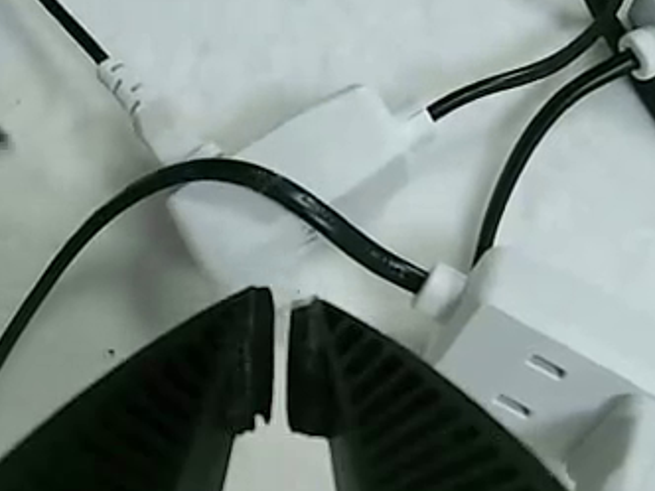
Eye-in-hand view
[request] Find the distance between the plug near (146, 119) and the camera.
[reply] 204 mm or so.
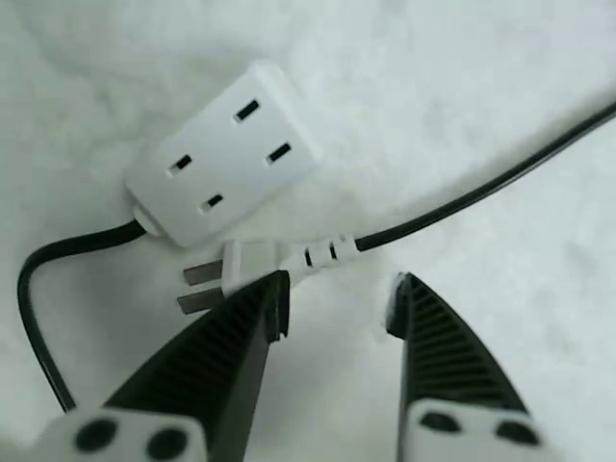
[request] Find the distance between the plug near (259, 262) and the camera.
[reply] 135 mm or so.
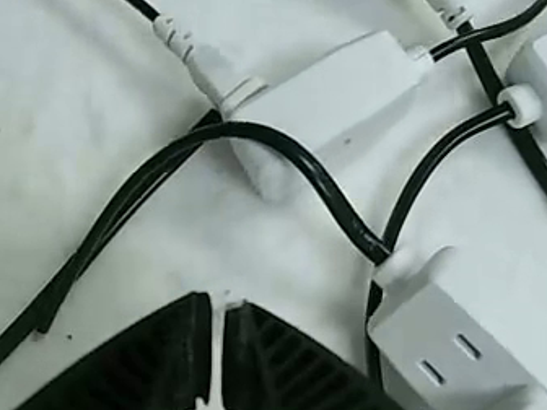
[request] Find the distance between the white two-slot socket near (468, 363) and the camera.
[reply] 166 mm or so.
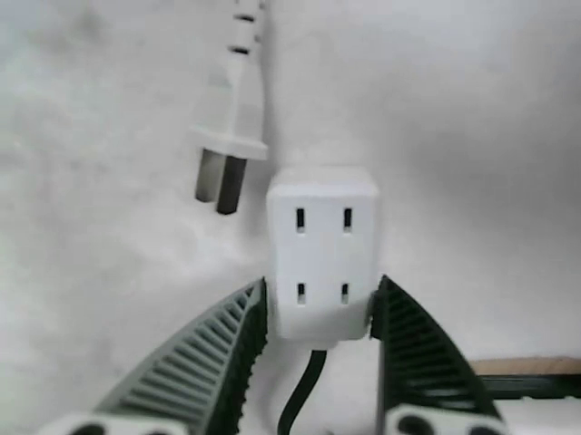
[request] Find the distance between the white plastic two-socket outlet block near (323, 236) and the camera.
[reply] 104 mm or so.
